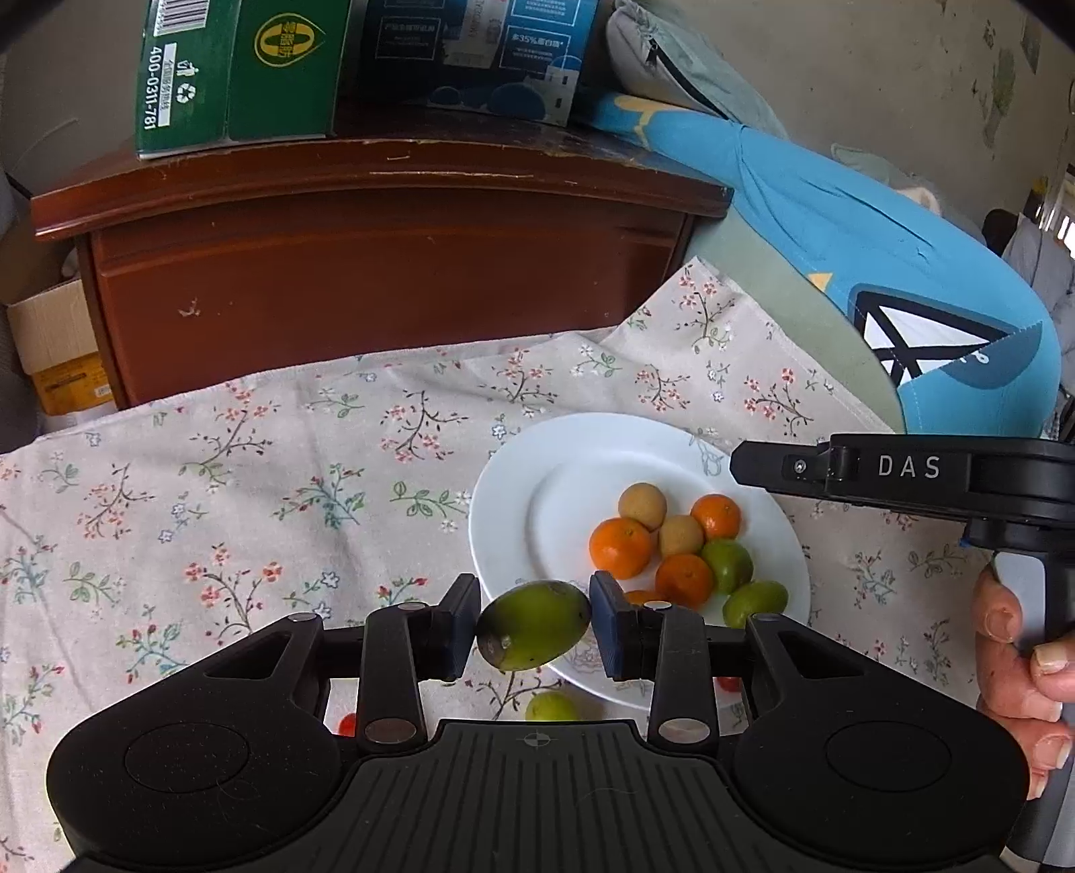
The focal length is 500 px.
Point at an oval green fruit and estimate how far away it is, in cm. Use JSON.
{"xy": [535, 625], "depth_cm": 13.3}
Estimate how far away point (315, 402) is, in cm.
30.1
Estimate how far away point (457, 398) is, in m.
0.329
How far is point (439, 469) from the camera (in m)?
0.295
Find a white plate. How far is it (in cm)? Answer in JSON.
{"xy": [511, 511], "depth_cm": 27.2}
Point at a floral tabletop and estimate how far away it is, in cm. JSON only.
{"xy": [236, 471], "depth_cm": 25.6}
